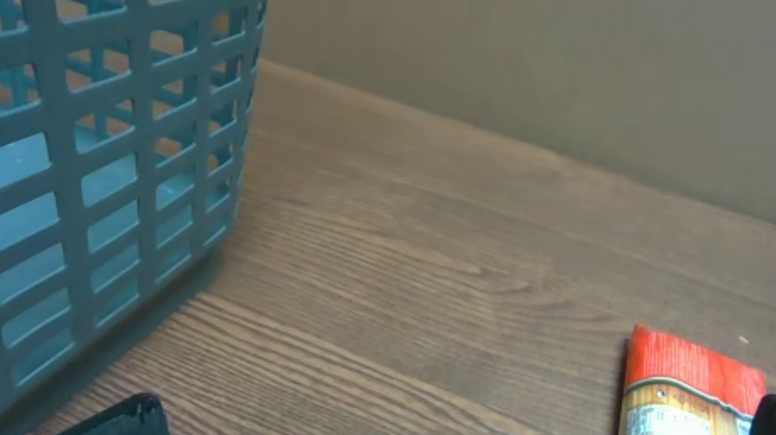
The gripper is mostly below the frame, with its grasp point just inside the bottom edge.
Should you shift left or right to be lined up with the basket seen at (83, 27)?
left
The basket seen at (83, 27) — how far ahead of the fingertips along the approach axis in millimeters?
about 112 mm
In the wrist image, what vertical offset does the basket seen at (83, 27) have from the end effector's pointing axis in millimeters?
54 mm up
